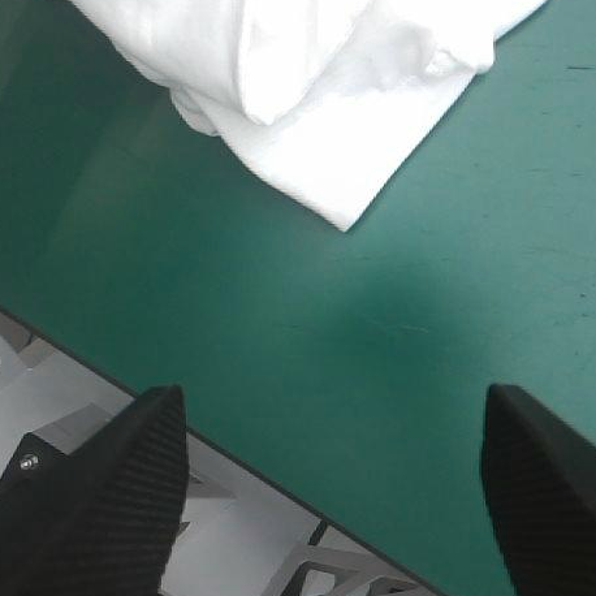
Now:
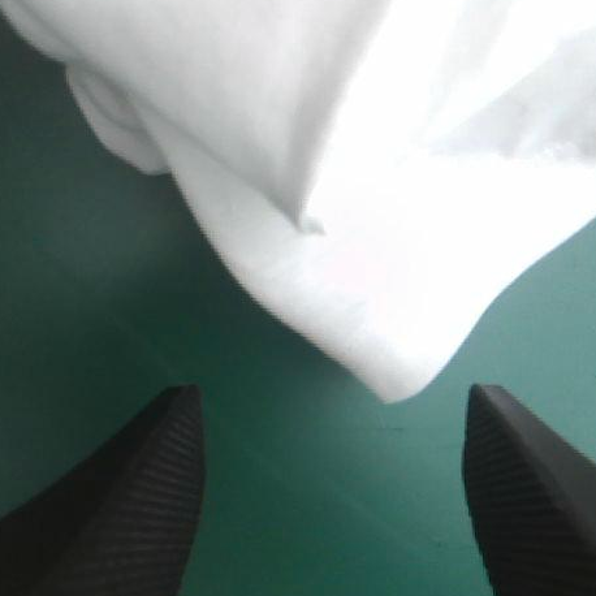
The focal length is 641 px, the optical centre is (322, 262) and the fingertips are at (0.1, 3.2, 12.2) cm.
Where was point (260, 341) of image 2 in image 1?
[274, 211]
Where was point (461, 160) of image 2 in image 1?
[357, 98]
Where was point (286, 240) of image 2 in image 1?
[263, 140]
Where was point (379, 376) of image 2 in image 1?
[333, 214]
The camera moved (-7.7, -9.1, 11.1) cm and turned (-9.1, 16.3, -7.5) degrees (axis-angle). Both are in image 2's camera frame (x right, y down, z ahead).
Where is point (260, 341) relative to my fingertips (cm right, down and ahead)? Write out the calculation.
Same point in image 1: (274, 211)
Lens distortion: small
Corrected for the turn = (274, 211) rotated by (9.1, -16.3, 7.5) degrees = (92, 80)
Parallax in y = 80 - 341 = -261 px
Pixels from centre = 80 - 262 = -182 px
Depth = (focal length * move down - pixels from centre * move ahead) / parallax = (641 * (-9.1) - (-182) * 11.1) / (-261) = (-5833.1 - (-2020.2)) / (-261) = -3812.9 / (-261) = 14.6 cm
Right of the camera = (x - centre x) * depth / focal length = (260 - 322) * 14.6 / 641 = -1.4 cm
Down from the camera = (y - centre y) * depth / focal length = (341 - 262) * 14.6 / 641 = 1.8 cm
Offset = (right, down, depth) - fingertips = (-1.4, 1.8, 14.6) - (0.1, 3.2, 12.2) = (-1.5, -1.4, 2.4) cm
Would closing now pinch that exact spot? no
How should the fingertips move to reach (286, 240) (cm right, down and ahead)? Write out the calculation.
Same point in image 1: (263, 140)
Lens distortion: small
Corrected for the turn = (263, 140) rotated by (9.1, -16.3, 7.5) degrees = (88, -3)
Parallax in y = -3 - 240 = -243 px
Pixels from centre = -3 - 262 = -265 px
Depth = (focal length * move down - pixels from centre * move ahead) / parallax = (641 * (-9.1) - (-265) * 11.1) / (-243) = (-5833.1 - (-2941.5)) / (-243) = -2891.6 / (-243) = 11.9 cm
Right of the camera = (x - centre x) * depth / focal length = (286 - 322) * 11.9 / 641 = -0.7 cm
Down from the camera = (y - centre y) * depth / focal length = (240 - 262) * 11.9 / 641 = -0.4 cm
Offset = (right, down, depth) - fingertips = (-0.7, -0.4, 11.9) - (0.1, 3.2, 12.2) = (-0.8, -3.6, -0.3) cm
Would closing now pinch that exact spot? no
